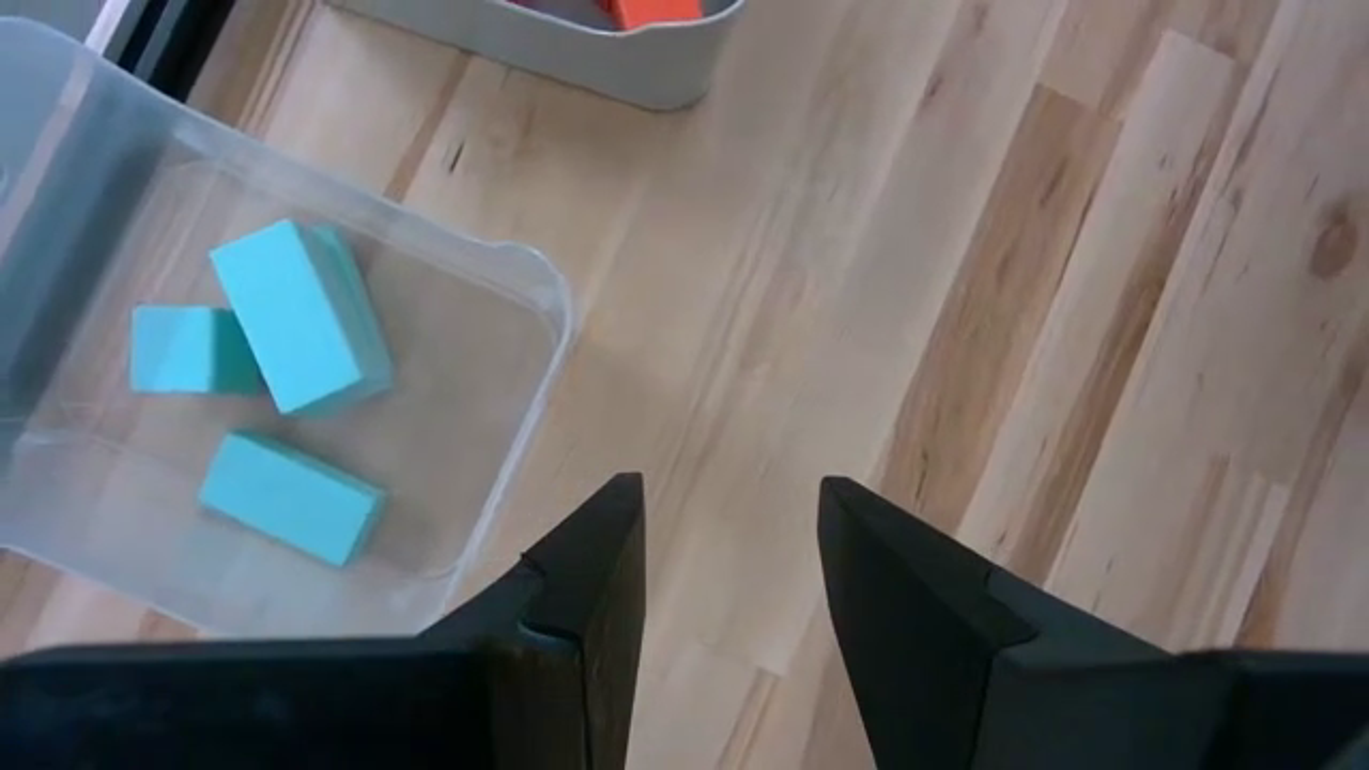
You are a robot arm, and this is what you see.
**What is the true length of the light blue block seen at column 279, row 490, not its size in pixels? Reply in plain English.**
Probably 0.062 meters.

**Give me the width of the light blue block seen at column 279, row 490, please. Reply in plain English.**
Just about 0.032 meters.

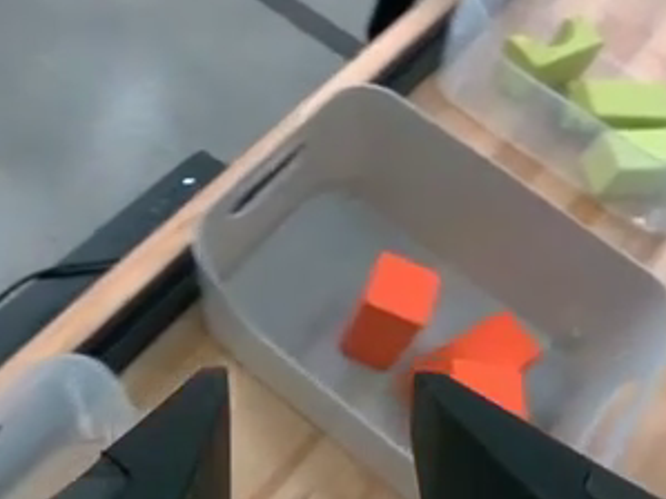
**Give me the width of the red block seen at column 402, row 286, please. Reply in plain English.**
Just about 0.030 meters.

